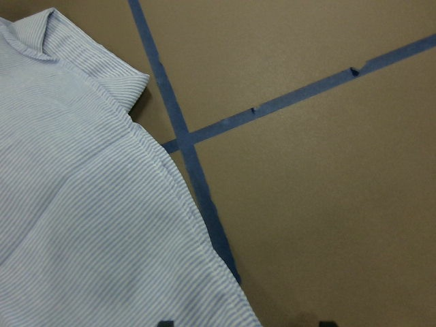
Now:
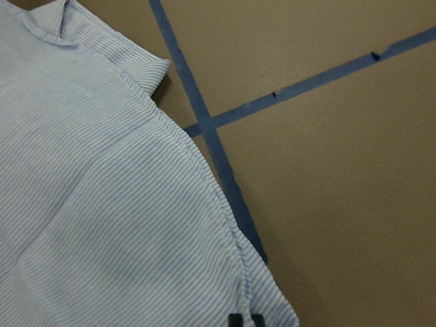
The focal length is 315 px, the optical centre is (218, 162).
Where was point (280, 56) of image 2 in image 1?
[260, 71]
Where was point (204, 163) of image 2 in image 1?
[180, 181]
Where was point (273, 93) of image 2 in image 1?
[252, 109]
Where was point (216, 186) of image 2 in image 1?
[192, 204]
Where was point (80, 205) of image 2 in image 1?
[53, 224]
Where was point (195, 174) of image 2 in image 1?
[170, 192]
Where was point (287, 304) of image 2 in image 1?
[259, 325]
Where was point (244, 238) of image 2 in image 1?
[218, 257]
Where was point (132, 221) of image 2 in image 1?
[105, 240]
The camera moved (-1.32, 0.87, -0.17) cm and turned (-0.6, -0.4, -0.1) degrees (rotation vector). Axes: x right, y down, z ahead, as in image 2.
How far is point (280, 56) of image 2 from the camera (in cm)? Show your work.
Match in image 1: (260, 71)
Lens distortion: small
Without the rotation = (260, 71) rotated by (0.6, 0.4, 0.1) degrees = (263, 67)
Disparity in x = 263 - 280 = -17 px
Pixels from centre = 263 - 218 = 45 px
Depth = (focal length * move right - pixels from centre * move ahead) / disparity = (315 * (-1.32) - 45 * (-0.17)) / (-17) = (-415.8 - (-7.65)) / (-17) = -408.15 / (-17) = 24.0 cm
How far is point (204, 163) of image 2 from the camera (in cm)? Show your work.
Match in image 1: (180, 181)
Lens distortion: small
Without the rotation = (180, 181) rotated by (0.6, 0.4, 0.1) degrees = (182, 178)
Disparity in x = 182 - 204 = -22 px
Pixels from centre = 182 - 218 = -36 px
Depth = (focal length * move right - pixels from centre * move ahead) / disparity = (315 * (-1.32) - (-36) * (-0.17)) / (-22) = (-415.8 - 6.12) / (-22) = -421.92 / (-22) = 19.2 cm
